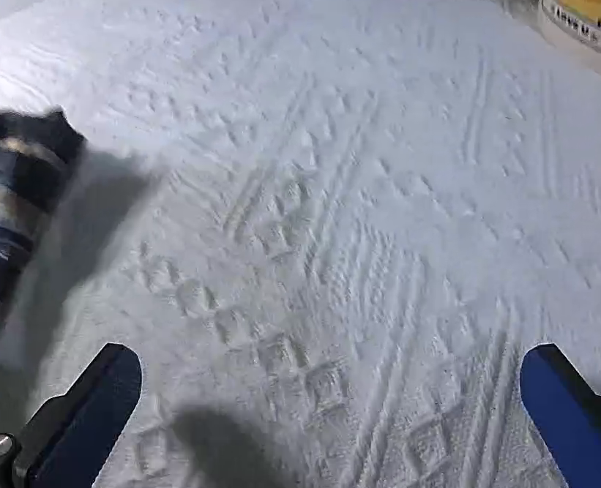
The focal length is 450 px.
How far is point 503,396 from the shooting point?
11.5 cm

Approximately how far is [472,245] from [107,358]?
0.12 meters

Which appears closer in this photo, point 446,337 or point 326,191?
point 446,337

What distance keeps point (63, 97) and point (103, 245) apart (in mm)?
119

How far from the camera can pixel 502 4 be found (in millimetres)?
231

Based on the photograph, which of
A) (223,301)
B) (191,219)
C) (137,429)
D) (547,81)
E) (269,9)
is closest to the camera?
(137,429)

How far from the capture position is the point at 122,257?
0.508 feet

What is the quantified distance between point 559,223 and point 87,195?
185 millimetres

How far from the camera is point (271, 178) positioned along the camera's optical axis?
16.8 cm

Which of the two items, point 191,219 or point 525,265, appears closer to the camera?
point 525,265

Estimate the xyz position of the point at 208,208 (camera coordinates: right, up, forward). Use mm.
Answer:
(-34, 13, 163)

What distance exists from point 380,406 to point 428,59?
164 mm

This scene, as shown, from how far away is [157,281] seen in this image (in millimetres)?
148

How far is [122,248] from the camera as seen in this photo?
157 mm

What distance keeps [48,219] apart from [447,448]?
0.17 metres

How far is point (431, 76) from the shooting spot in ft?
0.64

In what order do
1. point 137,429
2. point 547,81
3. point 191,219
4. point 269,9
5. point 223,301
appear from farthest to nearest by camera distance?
point 269,9 → point 547,81 → point 191,219 → point 223,301 → point 137,429

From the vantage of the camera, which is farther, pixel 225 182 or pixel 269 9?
pixel 269 9

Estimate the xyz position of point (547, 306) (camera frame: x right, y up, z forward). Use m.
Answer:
(0.078, -0.021, 0.127)

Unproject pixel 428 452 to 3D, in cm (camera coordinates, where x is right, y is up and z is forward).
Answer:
(3.4, -5.7, 11.0)

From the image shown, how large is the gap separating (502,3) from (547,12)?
41 mm

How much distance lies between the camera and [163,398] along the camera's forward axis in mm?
125

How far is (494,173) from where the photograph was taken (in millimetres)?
159
